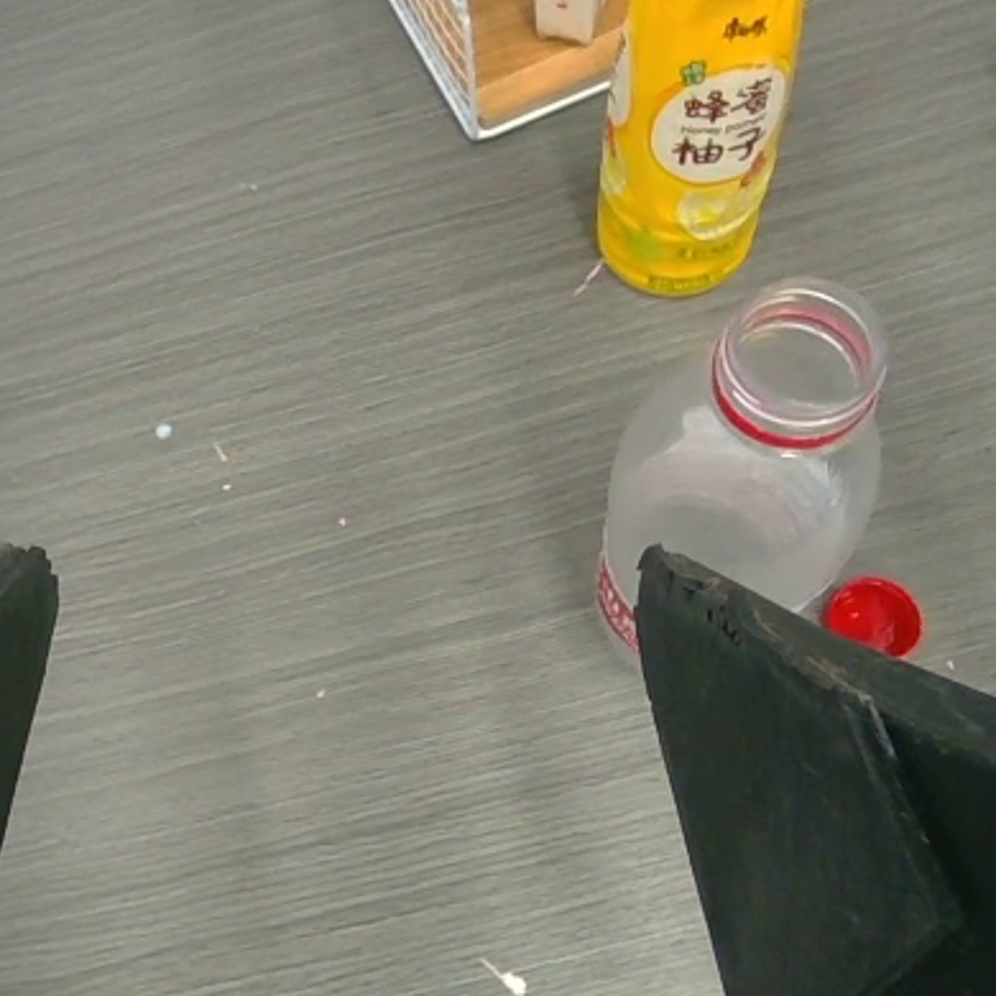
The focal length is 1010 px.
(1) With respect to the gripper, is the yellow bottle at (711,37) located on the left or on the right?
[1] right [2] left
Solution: 1
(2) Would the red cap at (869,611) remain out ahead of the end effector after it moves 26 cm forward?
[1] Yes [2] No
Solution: 2
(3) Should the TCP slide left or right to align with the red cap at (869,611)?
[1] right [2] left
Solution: 1
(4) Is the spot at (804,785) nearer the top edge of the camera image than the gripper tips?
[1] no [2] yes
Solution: 1
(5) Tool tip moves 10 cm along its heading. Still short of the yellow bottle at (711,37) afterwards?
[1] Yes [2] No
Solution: 1
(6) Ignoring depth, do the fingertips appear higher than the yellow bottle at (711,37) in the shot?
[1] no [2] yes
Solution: 1
